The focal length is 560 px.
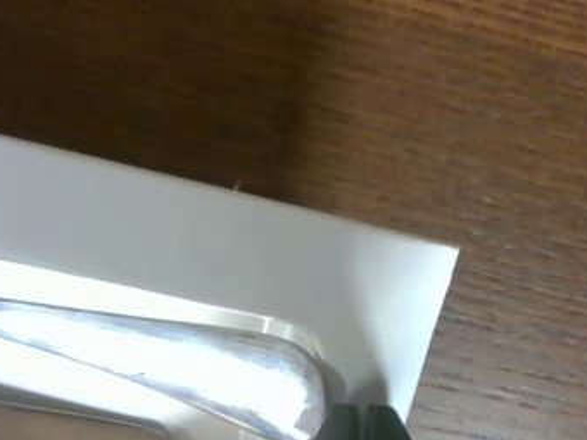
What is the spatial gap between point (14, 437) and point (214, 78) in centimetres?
11.5

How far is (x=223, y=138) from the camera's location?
0.450ft

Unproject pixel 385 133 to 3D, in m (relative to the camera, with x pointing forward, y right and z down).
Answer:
(0.134, 0.023, -0.021)

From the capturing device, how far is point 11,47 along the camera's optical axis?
13.7cm

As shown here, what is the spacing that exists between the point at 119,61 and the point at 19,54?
0.075 ft

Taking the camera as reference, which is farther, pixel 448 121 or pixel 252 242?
pixel 448 121

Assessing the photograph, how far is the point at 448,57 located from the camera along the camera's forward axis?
0.128 m

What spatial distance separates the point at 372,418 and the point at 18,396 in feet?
0.378

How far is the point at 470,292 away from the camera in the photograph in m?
0.141

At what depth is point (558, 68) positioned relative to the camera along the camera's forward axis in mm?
127

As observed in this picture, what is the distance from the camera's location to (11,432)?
0.164 m

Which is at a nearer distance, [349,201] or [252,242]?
[252,242]

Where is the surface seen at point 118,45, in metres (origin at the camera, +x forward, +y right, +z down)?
(0.134, -0.040, -0.040)

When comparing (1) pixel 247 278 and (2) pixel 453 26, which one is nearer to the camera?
(1) pixel 247 278

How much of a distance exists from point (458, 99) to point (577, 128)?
30 mm

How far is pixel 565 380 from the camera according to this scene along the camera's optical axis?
0.476 feet

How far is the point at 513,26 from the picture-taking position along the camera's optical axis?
0.125 metres
